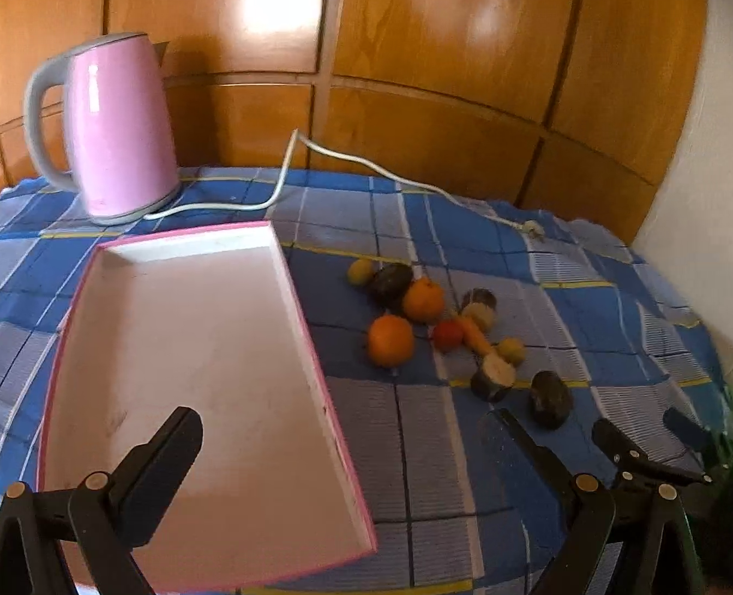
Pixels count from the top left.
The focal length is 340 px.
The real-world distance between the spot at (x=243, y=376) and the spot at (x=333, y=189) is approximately 32.5 centimeters.
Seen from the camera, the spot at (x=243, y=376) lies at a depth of 21.6 centimeters.
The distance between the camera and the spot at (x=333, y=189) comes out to 46.1 centimeters.
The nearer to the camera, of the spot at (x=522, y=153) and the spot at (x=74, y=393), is the spot at (x=74, y=393).
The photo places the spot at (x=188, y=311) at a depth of 24.8 centimeters.
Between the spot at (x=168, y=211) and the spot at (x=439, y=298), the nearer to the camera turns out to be the spot at (x=439, y=298).
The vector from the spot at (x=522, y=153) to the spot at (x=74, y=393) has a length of 67.5 centimeters.
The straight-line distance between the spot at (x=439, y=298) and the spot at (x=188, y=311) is 21.3 centimeters.
